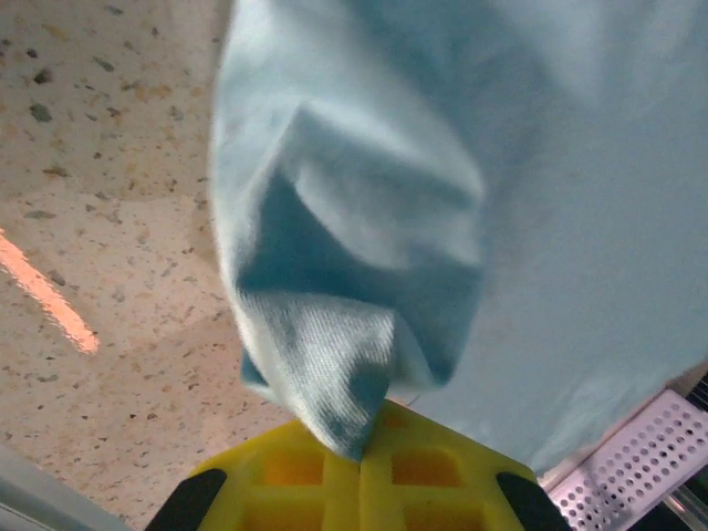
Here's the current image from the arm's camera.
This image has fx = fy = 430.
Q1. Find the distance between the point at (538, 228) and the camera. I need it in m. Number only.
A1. 0.199

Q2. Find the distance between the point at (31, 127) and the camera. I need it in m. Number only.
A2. 0.086

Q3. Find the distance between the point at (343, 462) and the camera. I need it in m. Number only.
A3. 0.065

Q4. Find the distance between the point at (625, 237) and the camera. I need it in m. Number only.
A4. 0.241

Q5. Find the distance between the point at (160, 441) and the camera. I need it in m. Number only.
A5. 0.160

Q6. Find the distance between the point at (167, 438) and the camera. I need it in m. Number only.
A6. 0.161

